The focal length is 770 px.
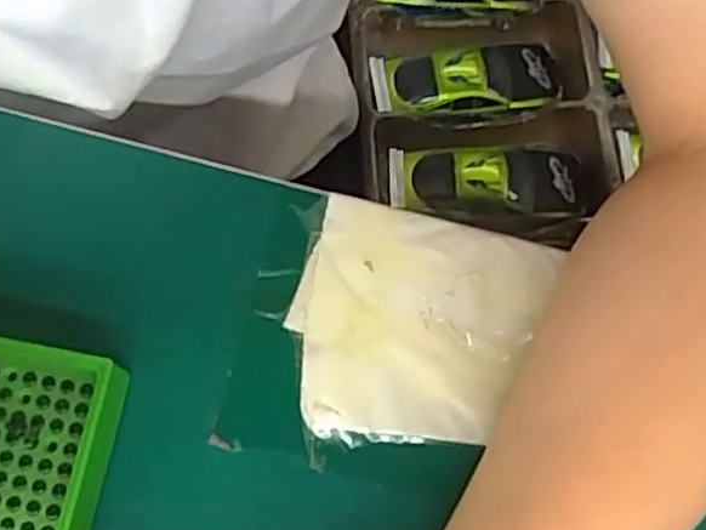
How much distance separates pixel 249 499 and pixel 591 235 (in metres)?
0.131

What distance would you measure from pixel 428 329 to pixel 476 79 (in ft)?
1.013

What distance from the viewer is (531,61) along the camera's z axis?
0.534 meters

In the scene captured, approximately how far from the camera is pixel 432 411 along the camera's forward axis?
24.3 centimetres

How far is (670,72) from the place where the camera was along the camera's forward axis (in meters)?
0.216

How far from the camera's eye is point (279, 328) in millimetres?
250

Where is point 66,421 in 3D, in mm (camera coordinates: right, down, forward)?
(-86, 47, 225)

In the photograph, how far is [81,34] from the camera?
0.247 m

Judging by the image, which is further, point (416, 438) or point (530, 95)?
point (530, 95)

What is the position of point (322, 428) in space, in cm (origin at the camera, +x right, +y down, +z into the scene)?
(-1.0, 5.1, 24.0)

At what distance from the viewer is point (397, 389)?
244 millimetres

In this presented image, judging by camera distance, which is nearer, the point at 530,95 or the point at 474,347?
the point at 474,347

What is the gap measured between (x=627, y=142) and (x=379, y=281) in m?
0.316

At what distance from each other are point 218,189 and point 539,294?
11.2 cm

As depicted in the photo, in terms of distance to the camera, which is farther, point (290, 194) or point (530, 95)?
point (530, 95)

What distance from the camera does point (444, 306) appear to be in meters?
0.251

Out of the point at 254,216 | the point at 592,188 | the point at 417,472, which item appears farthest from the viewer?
the point at 592,188

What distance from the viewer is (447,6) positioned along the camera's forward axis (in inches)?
21.56

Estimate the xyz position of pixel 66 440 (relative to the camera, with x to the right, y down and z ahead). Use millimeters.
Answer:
(-85, 52, 223)

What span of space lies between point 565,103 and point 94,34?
0.355 metres

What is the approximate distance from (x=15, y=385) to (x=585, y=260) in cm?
17.6

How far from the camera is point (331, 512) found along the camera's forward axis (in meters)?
0.232

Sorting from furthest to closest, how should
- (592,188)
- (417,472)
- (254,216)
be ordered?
1. (592,188)
2. (254,216)
3. (417,472)
